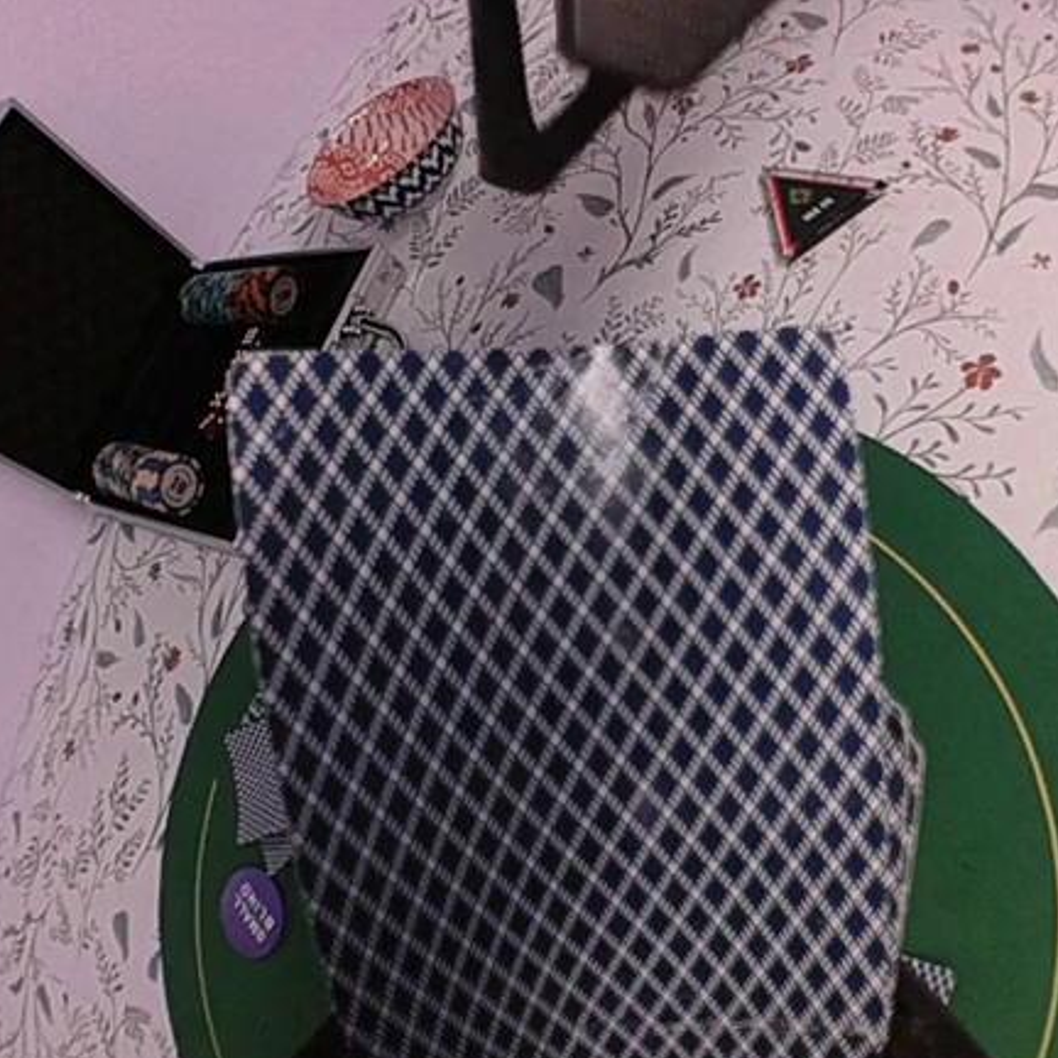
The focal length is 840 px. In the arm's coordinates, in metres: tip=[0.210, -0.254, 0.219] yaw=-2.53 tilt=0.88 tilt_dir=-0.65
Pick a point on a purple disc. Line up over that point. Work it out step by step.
Purple disc: at (248, 904)
Going straight down, the gripper lands at: (640, 997)
Offset right in the image ~ -0.291 m
Offset up in the image ~ -0.004 m
Image right, in the arm's axes = (cos(yaw), sin(yaw)) = (cos(-2.53), sin(-2.53)) = (-0.819, -0.574)
Image up, in the arm's axes = (-sin(yaw), cos(yaw)) = (0.574, -0.819)
Move = offset right * image right + offset up * image up = -0.291 * (-0.819, -0.574) + (-0.004) * (0.574, -0.819) = (0.236, 0.170) m
Goal = tip + move = (0.210, -0.254) + (0.236, 0.170) = (0.446, -0.084) m
Length of the move = sqrt(0.236**2 + 0.170**2) = 0.291 m
Lined up to begin with (within 0.02 m)? 0.291 >= 0.02, so no
